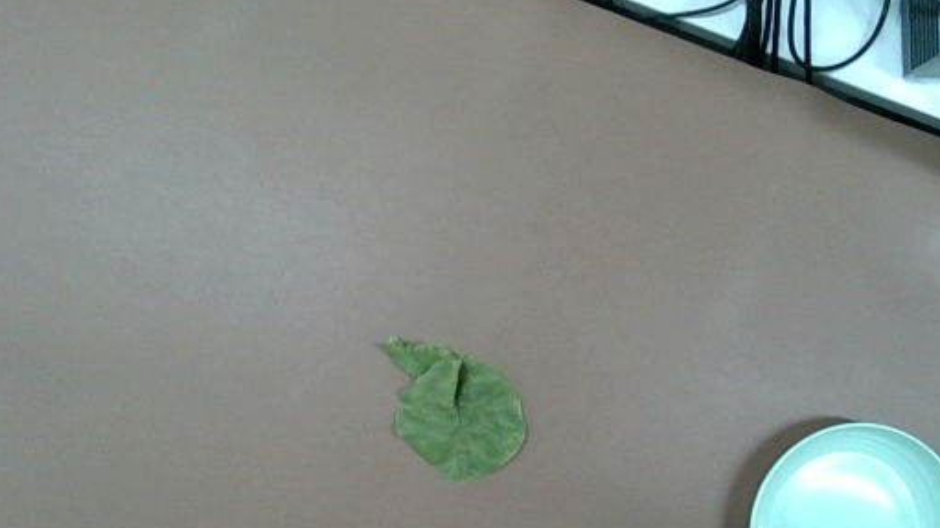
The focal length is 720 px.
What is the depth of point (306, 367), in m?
0.64
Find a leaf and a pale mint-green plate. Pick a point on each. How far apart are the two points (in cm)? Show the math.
Leaf: pixel (460, 416), depth: about 63.3 cm
Pale mint-green plate: pixel (858, 519), depth: about 63.8 cm
Difference in the image plane: about 37.0 cm
Depth difference = 63.8 - 63.3 = 0.5 cm
Total distance = sqrt(difference in the image plane^2 + depth difference^2) = sqrt(37.0^2 + 0.5^2) = 37.0 cm
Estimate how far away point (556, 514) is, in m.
0.64
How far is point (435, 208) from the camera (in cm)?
64.3
